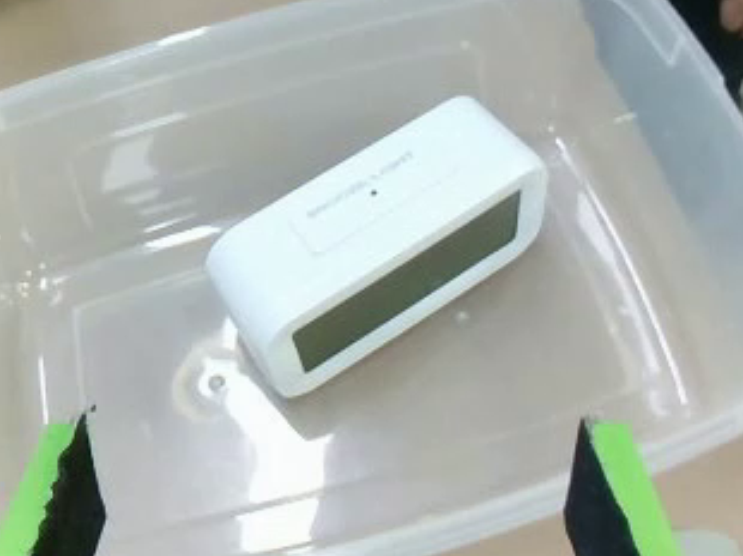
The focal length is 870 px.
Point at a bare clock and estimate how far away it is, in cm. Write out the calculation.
Location: (377, 236)
Edges: (238, 329), (532, 153)
Apparent span = sqrt((532 - 238)^2 + (329 - 153)^2) = 343 px
Real span: about 13.2 cm
Depth = focal length * real span / apparent span = 870 * 13.2 / 343 = 33.5 cm
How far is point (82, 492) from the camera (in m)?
0.129
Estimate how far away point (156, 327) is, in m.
0.391
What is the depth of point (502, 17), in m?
0.361
